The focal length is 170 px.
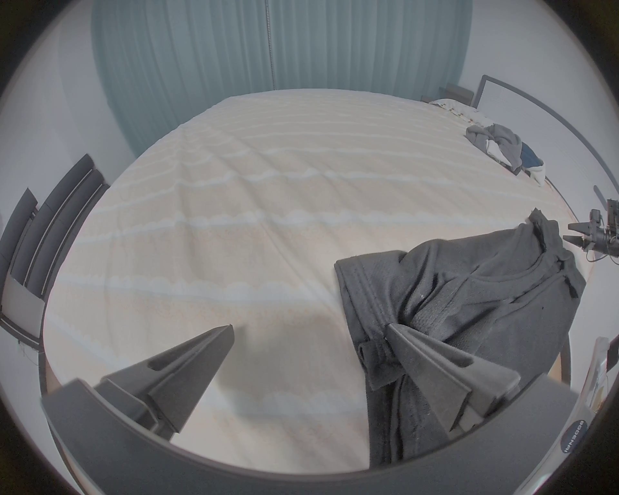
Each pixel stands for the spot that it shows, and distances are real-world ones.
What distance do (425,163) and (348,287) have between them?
0.905 ft

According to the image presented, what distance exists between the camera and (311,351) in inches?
3.90

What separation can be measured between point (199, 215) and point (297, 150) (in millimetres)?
178

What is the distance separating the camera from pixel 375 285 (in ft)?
0.364

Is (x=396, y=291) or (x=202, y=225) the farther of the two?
(x=202, y=225)

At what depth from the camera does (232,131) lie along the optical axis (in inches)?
12.69

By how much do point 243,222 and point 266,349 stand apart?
0.385 ft

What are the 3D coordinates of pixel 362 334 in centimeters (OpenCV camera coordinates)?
(3.5, 5.8, 10.0)

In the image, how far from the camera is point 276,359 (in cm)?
9.6

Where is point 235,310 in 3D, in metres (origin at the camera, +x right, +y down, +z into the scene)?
(-0.054, 0.046, 0.113)

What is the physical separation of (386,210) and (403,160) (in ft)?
0.482

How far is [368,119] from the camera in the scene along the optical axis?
364mm

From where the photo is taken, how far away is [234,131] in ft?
1.043

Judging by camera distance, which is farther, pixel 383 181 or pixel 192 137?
pixel 192 137

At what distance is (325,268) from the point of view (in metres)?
0.133

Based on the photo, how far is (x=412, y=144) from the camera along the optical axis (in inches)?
11.00

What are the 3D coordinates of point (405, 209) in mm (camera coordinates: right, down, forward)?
(108, -43, 170)

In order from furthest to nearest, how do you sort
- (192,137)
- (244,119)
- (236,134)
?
(244,119) > (192,137) > (236,134)

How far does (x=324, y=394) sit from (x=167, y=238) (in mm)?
205

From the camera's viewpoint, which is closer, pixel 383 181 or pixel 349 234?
pixel 349 234

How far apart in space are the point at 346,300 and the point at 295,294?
3.7 centimetres

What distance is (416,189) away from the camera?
192 mm

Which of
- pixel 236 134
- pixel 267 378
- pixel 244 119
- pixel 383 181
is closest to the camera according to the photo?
pixel 267 378
